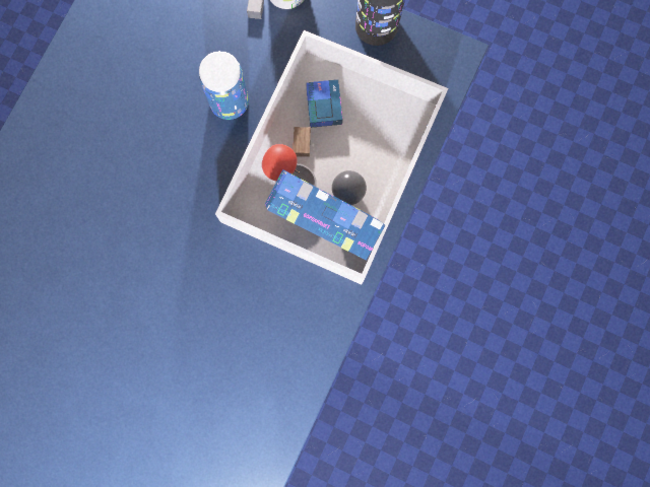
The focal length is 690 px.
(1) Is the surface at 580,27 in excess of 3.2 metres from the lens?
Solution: no
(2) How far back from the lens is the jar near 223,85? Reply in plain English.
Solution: From where the picture was taken, the jar near 223,85 is about 1.2 metres away.
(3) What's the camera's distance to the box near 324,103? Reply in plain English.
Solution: Looking through the camera, the box near 324,103 is about 1.4 metres away.
